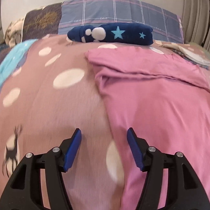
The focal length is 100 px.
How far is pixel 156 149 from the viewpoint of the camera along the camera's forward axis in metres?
0.070

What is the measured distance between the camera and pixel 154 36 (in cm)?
75.0

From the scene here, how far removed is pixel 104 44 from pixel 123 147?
34.4cm

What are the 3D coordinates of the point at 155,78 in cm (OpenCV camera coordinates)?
(11.0, -5.6, 19.0)

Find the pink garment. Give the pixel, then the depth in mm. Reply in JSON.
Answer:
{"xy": [162, 105], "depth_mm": 146}

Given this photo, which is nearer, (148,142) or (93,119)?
(148,142)

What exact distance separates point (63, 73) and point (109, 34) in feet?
0.838

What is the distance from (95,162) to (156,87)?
164mm

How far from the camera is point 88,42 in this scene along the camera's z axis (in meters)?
0.372

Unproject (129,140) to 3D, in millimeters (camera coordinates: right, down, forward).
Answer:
(27, 39, 103)

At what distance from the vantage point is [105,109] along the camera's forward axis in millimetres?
140

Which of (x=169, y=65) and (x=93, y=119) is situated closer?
(x=93, y=119)

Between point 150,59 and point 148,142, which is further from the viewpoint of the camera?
point 150,59

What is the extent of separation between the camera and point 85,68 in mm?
209

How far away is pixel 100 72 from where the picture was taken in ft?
0.562

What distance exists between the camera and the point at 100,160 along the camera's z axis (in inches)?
3.93

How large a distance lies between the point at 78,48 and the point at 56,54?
100mm

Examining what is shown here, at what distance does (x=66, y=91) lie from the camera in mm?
164
